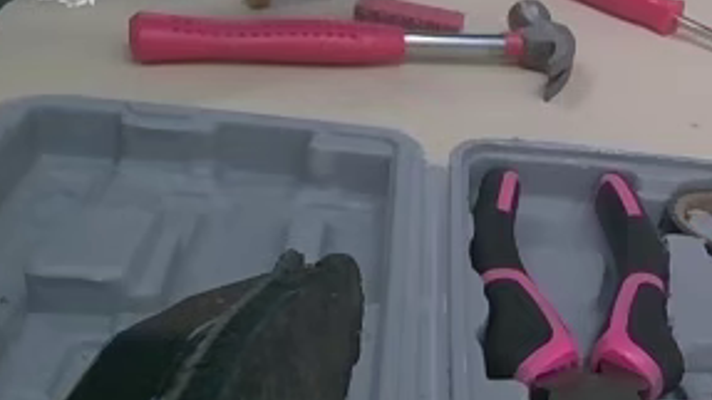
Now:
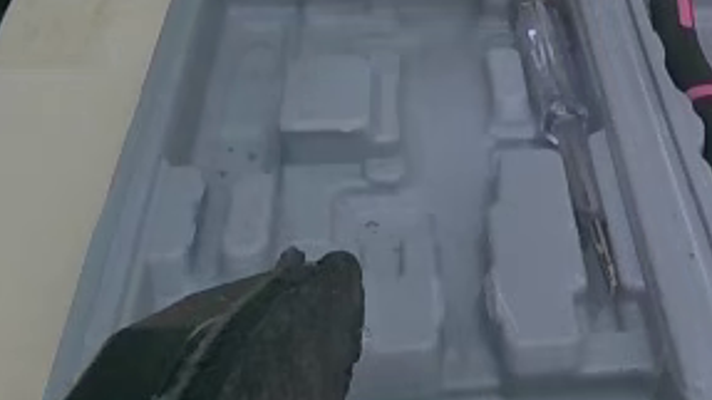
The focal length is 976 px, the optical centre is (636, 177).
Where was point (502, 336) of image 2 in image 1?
out of view
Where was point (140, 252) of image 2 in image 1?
out of view
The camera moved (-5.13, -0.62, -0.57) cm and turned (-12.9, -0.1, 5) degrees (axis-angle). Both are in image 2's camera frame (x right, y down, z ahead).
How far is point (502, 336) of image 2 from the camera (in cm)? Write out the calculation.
Match in image 1: out of view, so can't triangulate
Depth ≈ 21.0 cm
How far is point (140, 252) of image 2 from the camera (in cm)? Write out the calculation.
Match in image 1: out of view, so can't triangulate
Depth ≈ 20.1 cm
